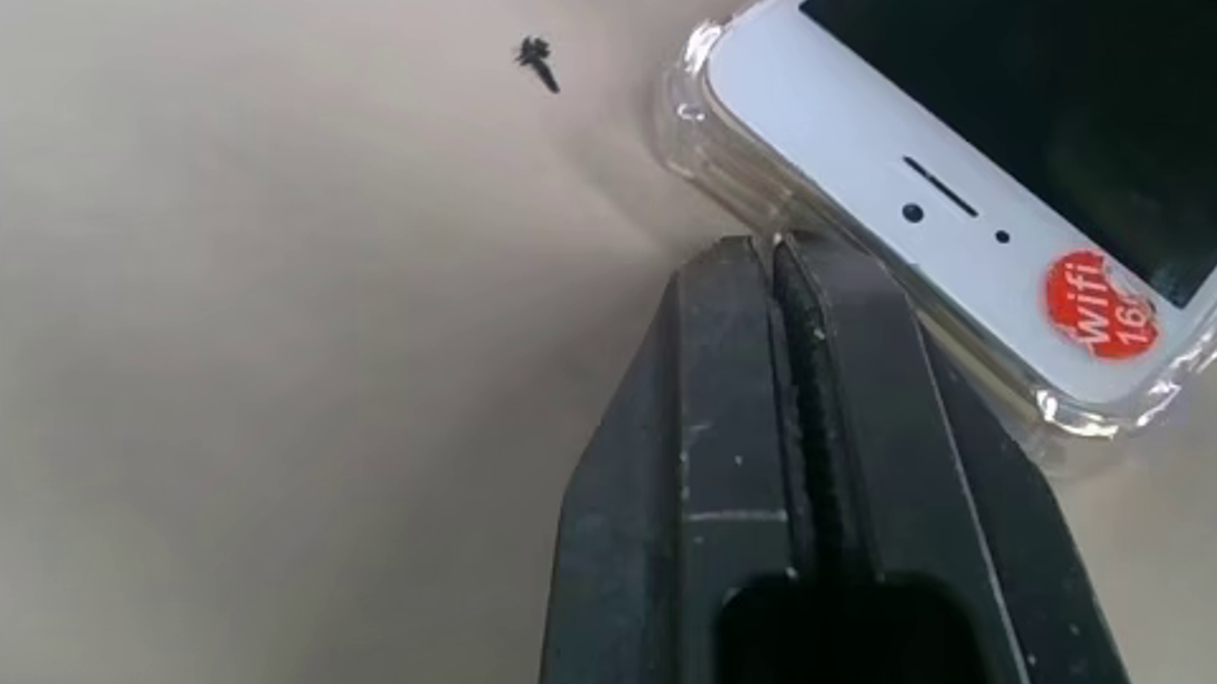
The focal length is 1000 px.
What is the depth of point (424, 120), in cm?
11.0
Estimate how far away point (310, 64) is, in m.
0.11
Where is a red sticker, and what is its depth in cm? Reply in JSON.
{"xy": [1106, 317], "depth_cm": 9.9}
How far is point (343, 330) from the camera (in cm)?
9.7
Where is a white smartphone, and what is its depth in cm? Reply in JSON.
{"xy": [1040, 97], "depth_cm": 11.3}
